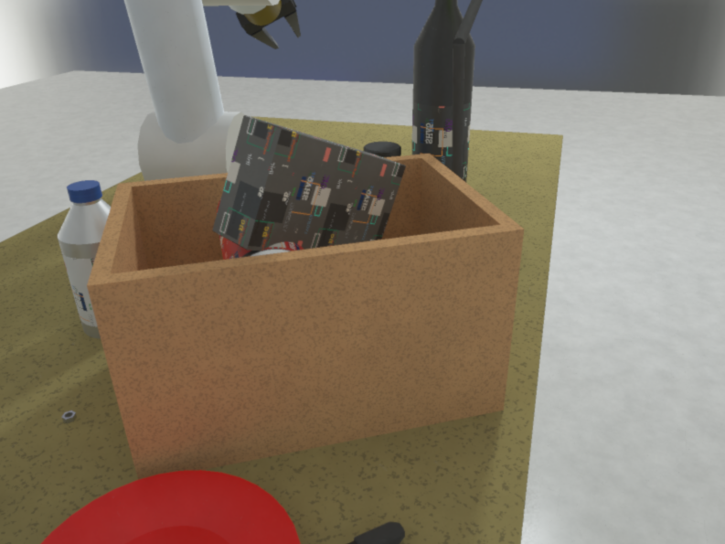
Which of the surface at <573, 484> and the box at <303, 190> is the camera farther from?

the surface at <573, 484>

Is the separation between the surface at <397, 227> and the camera under 130 cm?

yes

how far away is the surface at <304, 517> from the camera in this shot
[cm]

42.4 cm

I'd like the distance from the camera to the surface at <128, 518>. [cm]

41.4 cm

Could you estimate how far the surface at <213, 1> is from the camera, in cm?

86.1 cm

Tell me the distance from the viewpoint to the surface at <164, 127>. [cm]

75.3 cm

depth of the surface at <626, 423>
[cm]

137.6 cm

